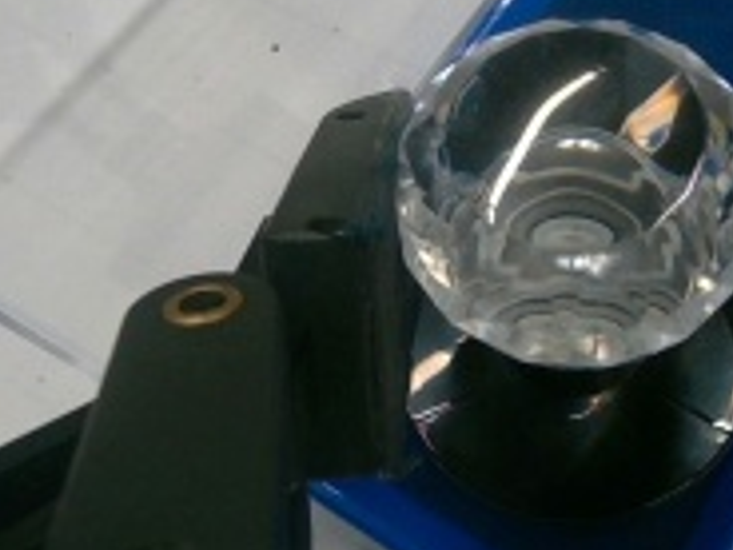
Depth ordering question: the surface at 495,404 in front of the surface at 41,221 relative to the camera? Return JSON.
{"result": true}

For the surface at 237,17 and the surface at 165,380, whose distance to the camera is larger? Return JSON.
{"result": "surface at 237,17"}

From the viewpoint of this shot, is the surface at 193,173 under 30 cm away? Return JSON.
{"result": true}

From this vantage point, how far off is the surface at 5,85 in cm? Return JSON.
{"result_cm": 19.7}

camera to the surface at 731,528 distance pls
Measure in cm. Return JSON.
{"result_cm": 11.8}

